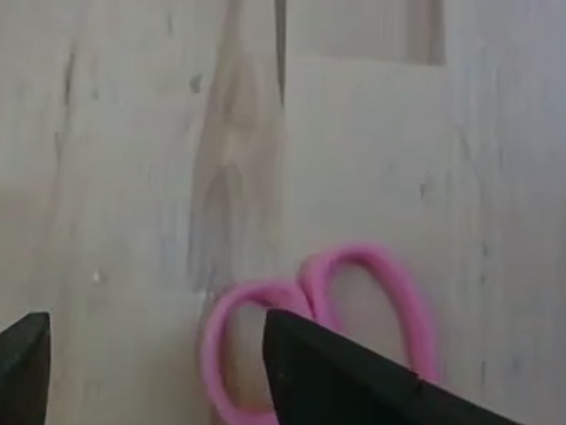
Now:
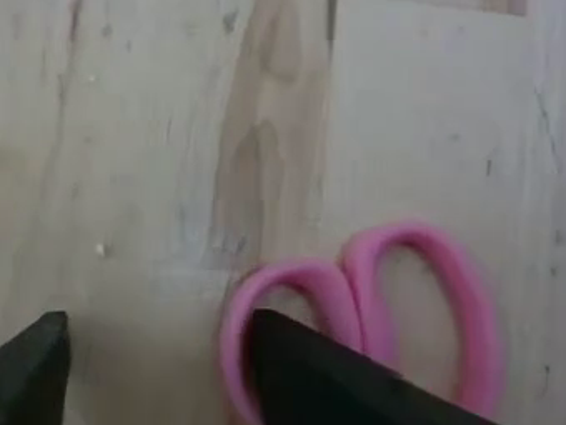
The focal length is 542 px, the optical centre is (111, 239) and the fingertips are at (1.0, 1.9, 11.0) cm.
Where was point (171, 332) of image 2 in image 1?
[157, 345]
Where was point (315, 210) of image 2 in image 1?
[275, 237]
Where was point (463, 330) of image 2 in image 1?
[408, 334]
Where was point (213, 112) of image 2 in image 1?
[187, 158]
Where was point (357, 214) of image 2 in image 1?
[311, 238]
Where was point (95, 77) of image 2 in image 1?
[86, 133]
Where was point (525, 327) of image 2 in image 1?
[460, 330]
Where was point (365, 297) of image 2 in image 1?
[320, 309]
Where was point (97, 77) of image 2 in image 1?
[88, 133]
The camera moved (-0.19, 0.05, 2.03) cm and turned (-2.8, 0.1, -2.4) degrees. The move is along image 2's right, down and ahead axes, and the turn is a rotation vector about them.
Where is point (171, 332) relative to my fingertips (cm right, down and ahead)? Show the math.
In image 1: (157, 345)
Lens distortion: small
Without the rotation = (157, 345) rotated by (2.8, -0.1, 2.4) degrees = (152, 320)
Shift in x = 152 - 171 = -19 px
Pixels from centre = 152 - 111 = 41 px
Depth = (focal length * move right - pixels from centre * move ahead) / shift = (542 * (-0.19) - 41 * 2.03) / (-19) = (-102.98 - 83.23) / (-19) = -186.21 / (-19) = 9.8 cm
Right of the camera = (x - centre x) * depth / focal length = (171 - 111) * 9.8 / 542 = 1.1 cm
Down from the camera = (y - centre y) * depth / focal length = (332 - 239) * 9.8 / 542 = 1.7 cm
Offset = (right, down, depth) - fingertips = (1.1, 1.7, 9.8) - (1.0, 1.9, 11.0) = (0.1, -0.2, -1.2) cm
Between the fingers? yes
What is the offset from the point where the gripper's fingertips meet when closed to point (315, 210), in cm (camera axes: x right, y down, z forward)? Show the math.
In image 1: (275, 237)
Lens distortion: small
Without the rotation = (275, 237) rotated by (2.8, -0.1, 2.4) degrees = (275, 217)
Shift in x = 275 - 315 = -40 px
Pixels from centre = 275 - 111 = 164 px
Depth = (focal length * move right - pixels from centre * move ahead) / shift = (542 * (-0.19) - 164 * 2.03) / (-40) = (-102.98 - 332.92) / (-40) = -435.9 / (-40) = 10.9 cm
Right of the camera = (x - centre x) * depth / focal length = (315 - 111) * 10.9 / 542 = 4.1 cm
Down from the camera = (y - centre y) * depth / focal length = (210 - 239) * 10.9 / 542 = -0.6 cm
Offset = (right, down, depth) - fingertips = (4.1, -0.6, 10.9) - (1.0, 1.9, 11.0) = (3.1, -2.5, -0.1) cm
Between the fingers? no
